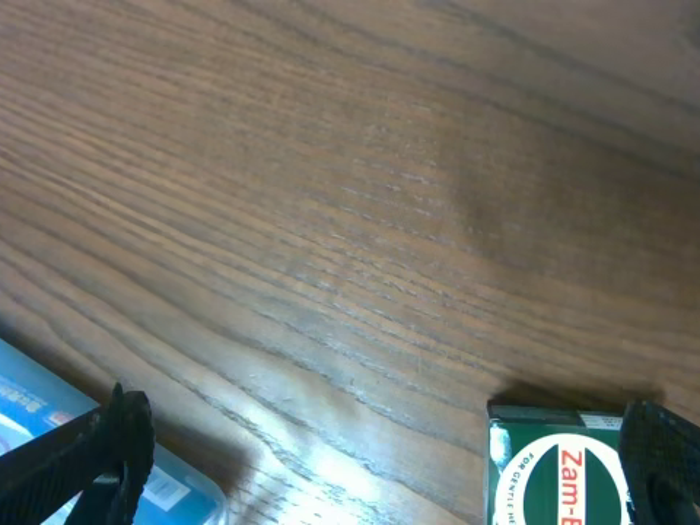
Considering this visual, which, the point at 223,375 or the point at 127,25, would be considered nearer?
the point at 223,375

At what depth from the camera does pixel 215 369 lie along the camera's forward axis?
0.238 metres

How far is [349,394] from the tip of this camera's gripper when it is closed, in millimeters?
131

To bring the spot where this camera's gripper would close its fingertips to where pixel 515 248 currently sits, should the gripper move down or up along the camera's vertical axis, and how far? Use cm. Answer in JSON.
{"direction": "up", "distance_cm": 4.1}

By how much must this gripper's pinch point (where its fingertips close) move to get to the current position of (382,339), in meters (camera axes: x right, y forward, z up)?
(0.009, 0.125, -0.001)

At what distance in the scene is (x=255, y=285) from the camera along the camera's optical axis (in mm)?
235

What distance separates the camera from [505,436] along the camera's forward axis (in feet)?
0.595

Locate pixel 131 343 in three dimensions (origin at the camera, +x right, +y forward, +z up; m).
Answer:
(-0.111, 0.250, -0.041)

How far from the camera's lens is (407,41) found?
0.730 feet

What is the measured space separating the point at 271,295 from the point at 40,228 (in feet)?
0.450

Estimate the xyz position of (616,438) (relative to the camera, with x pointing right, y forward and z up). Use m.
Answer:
(0.102, 0.174, -0.068)

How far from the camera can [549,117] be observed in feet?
0.675

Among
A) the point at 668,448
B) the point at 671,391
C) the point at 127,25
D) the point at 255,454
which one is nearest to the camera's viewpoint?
the point at 668,448

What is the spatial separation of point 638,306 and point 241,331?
0.597 feet

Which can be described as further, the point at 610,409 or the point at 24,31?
the point at 24,31

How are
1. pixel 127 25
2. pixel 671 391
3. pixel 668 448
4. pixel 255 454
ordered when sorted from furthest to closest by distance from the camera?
pixel 127 25, pixel 255 454, pixel 671 391, pixel 668 448

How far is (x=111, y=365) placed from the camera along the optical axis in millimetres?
252

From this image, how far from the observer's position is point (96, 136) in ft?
0.853

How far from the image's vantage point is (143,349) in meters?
0.248

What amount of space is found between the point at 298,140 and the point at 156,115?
3.11 inches

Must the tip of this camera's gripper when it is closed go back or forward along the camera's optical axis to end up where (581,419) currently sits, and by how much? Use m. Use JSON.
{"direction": "forward", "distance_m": 0.089}

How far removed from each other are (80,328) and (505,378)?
216 mm

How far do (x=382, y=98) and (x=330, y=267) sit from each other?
84 millimetres

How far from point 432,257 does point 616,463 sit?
110mm

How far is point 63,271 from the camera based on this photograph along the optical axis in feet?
0.855

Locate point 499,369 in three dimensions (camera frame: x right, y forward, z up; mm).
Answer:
(67, 207, -48)

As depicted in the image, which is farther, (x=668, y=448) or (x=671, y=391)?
(x=671, y=391)
